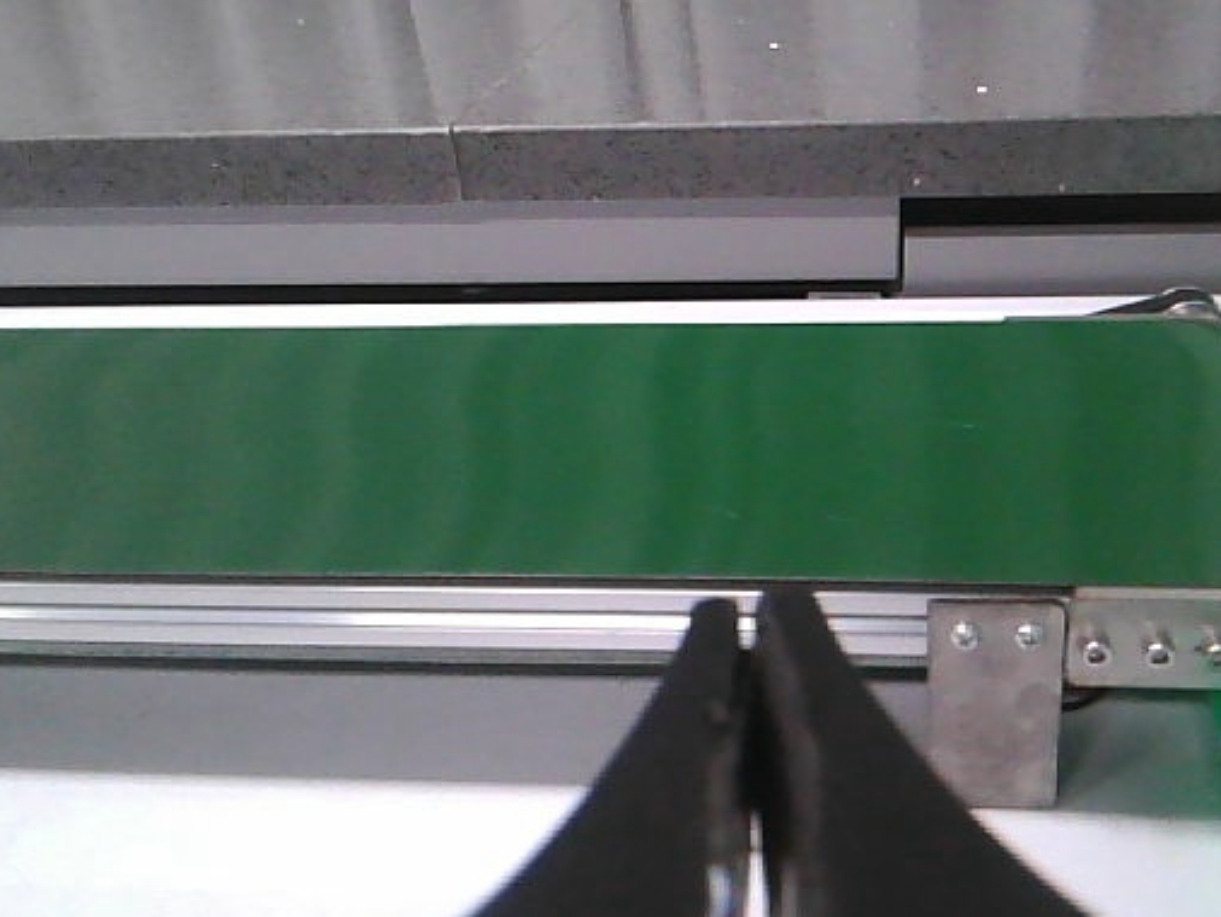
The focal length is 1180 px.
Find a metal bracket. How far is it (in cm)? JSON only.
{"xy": [995, 650], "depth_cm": 30.4}
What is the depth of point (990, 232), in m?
0.603
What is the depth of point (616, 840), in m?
0.074
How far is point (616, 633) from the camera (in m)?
0.319
